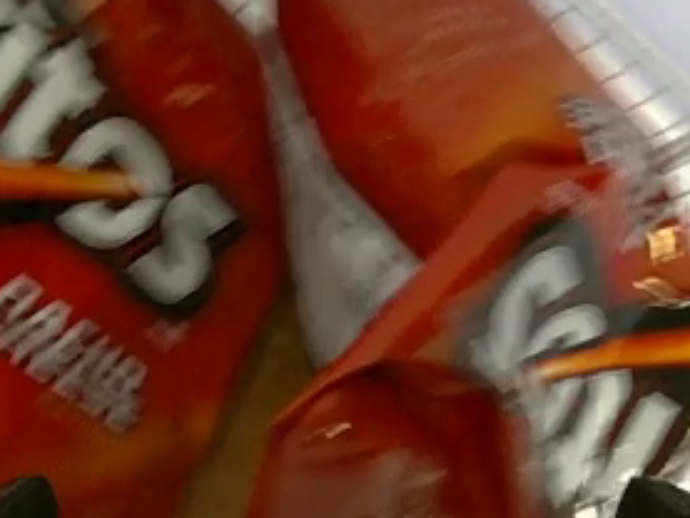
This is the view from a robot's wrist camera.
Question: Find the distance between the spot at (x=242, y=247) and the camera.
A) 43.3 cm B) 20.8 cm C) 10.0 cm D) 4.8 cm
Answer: B

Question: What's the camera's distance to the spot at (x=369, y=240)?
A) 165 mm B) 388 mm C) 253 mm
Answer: A

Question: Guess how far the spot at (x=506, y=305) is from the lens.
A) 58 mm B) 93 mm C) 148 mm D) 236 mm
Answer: C

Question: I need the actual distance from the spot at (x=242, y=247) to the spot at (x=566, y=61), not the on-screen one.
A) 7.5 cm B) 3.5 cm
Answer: A

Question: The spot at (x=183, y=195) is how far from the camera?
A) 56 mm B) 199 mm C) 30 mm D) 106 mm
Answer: B

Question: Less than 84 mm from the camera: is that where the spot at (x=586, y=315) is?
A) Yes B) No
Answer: B

